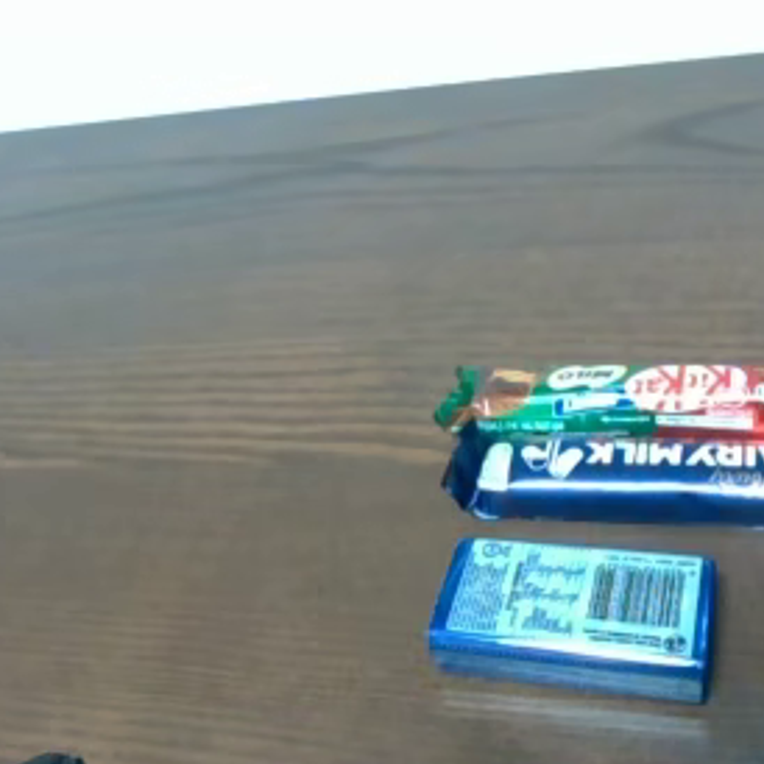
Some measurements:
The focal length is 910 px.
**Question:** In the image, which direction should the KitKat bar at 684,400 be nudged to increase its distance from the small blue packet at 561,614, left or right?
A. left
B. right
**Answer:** B

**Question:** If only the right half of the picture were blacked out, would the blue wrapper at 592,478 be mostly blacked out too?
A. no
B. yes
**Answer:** B

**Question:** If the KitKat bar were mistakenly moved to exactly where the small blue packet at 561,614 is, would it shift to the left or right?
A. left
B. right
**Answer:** A

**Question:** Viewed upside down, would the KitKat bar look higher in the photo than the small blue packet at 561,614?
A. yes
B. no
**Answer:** B

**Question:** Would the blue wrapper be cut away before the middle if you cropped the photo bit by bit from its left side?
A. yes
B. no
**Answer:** B

